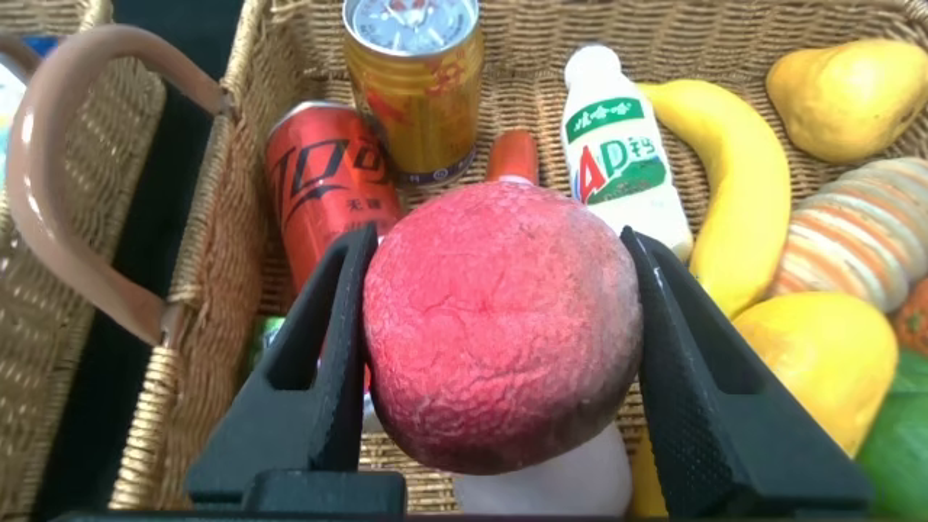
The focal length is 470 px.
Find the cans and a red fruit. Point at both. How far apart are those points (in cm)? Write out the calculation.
Cans: pixel (348, 173), depth ≈ 21.0 cm
Red fruit: pixel (499, 341), depth ≈ 9.0 cm
Gap in the image plane ≈ 8.0 cm
Depth gap = 21.0 - 9.0 = 12.0 cm
Total distance = sqrt(gap in the image plane^2 + depth gap^2) = sqrt(8.0^2 + 12.0^2) = 14.4 cm
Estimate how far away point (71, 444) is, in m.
0.21
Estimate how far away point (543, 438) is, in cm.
9.2
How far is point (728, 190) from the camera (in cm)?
22.7
